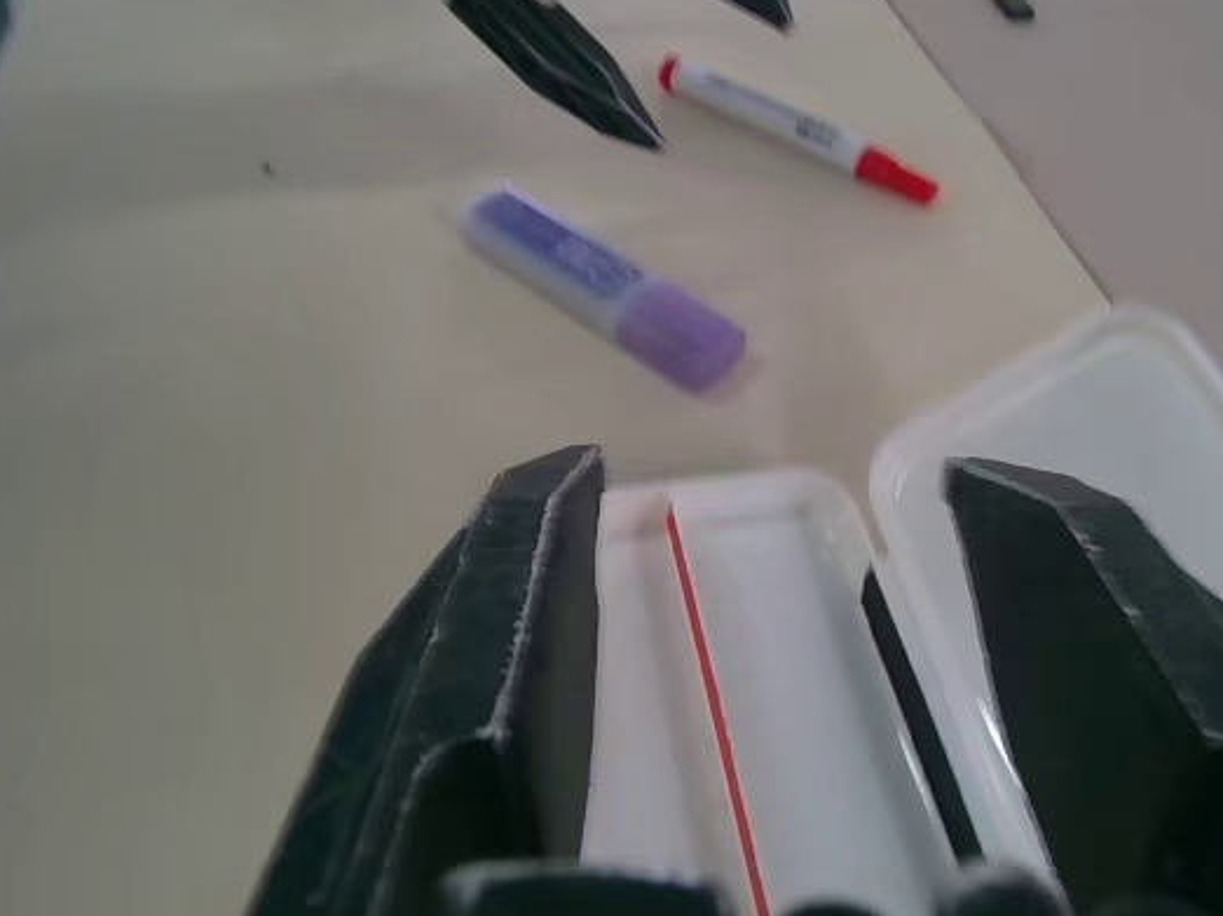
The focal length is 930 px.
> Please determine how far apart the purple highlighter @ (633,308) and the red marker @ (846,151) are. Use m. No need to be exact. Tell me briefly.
Just about 0.12 m.
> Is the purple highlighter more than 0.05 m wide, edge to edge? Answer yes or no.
No.
